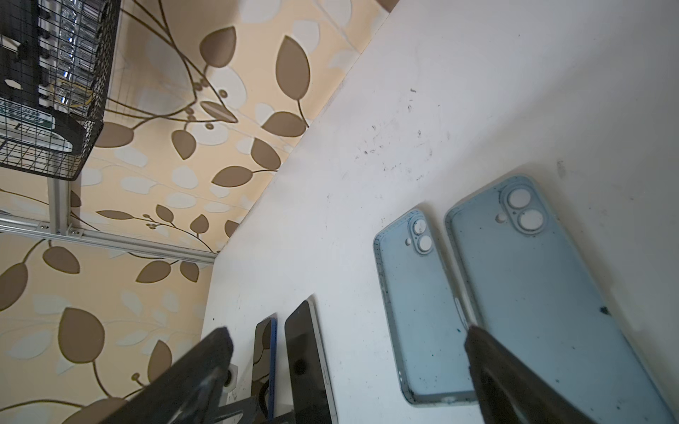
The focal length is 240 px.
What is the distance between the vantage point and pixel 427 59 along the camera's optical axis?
30.4cm

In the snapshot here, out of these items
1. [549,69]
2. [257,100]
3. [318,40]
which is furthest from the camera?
[257,100]

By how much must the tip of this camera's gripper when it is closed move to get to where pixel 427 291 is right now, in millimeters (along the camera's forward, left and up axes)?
(120, -74, -20)

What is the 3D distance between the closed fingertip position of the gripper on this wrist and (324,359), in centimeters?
24.0

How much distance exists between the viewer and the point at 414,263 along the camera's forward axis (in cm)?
23.3

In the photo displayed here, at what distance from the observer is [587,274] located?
0.460ft

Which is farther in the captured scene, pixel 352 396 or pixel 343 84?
pixel 343 84

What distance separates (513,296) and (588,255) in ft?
0.160

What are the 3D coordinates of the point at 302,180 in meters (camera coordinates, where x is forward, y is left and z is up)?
(0.496, 0.088, 0.053)

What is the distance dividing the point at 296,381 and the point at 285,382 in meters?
0.039

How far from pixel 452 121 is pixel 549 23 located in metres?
0.098

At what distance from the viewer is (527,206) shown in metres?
0.176

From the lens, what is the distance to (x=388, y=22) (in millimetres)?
405

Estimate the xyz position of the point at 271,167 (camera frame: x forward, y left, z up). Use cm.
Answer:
(66.4, 20.6, 10.6)

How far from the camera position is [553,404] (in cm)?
6.1

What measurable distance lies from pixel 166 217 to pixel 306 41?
0.649 m

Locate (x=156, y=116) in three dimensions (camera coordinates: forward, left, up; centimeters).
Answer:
(51.5, 40.9, 18.6)

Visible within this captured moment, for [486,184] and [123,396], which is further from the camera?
[123,396]

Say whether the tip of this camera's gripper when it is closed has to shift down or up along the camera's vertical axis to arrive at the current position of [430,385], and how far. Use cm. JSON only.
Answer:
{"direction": "down", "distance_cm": 8.3}

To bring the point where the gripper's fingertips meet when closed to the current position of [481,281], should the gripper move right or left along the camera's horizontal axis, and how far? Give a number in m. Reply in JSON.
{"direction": "right", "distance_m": 0.106}

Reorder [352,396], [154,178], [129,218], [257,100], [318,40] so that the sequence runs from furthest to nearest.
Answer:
[129,218]
[154,178]
[257,100]
[318,40]
[352,396]

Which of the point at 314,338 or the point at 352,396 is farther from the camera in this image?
the point at 314,338

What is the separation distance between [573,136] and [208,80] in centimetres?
57.2

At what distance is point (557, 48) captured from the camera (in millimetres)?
190

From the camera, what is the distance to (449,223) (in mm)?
218

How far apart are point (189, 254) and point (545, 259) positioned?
40.24 inches

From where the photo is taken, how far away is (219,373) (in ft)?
0.291
